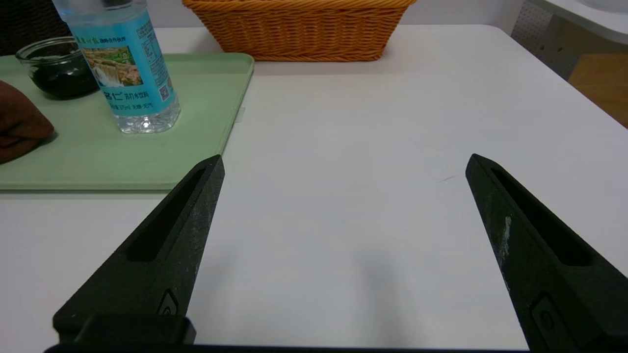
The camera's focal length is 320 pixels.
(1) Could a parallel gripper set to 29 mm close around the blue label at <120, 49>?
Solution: No.
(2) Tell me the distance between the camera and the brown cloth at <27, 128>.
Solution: 295 mm.
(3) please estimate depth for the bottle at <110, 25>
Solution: 251 mm.
